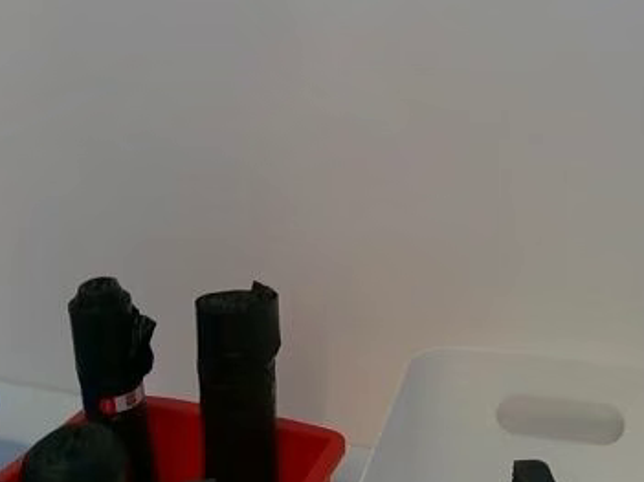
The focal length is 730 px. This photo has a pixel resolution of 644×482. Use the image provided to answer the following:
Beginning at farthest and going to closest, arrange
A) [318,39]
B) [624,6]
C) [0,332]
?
[0,332]
[318,39]
[624,6]

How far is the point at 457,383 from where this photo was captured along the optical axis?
469 millimetres

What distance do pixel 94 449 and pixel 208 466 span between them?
18.1 cm

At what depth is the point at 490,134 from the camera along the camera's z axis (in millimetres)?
466

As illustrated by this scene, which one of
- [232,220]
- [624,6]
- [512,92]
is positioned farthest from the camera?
[232,220]

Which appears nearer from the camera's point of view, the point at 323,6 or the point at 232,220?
the point at 323,6

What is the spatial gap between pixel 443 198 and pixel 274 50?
15.4 cm

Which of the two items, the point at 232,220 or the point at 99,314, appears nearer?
the point at 99,314

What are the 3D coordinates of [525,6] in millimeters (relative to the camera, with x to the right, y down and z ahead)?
(124, -143, 437)

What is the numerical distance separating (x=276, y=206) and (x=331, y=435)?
0.17m

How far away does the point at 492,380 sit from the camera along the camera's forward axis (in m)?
0.47

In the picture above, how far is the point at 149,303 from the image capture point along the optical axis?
0.59 meters

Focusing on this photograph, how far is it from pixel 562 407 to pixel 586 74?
0.21m

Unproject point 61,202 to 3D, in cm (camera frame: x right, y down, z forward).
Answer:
(-21.0, -3.1, 59.3)

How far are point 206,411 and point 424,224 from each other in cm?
19.3

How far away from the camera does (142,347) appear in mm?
443

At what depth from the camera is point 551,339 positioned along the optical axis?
0.49 meters

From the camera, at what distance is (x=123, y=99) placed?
21.60 inches

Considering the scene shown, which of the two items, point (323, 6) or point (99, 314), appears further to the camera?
point (323, 6)

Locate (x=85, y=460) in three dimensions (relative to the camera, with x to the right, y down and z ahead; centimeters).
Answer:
(-8.5, 7.9, 26.1)

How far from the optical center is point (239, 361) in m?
0.41

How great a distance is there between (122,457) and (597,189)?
329mm

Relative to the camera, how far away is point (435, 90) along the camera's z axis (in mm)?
470
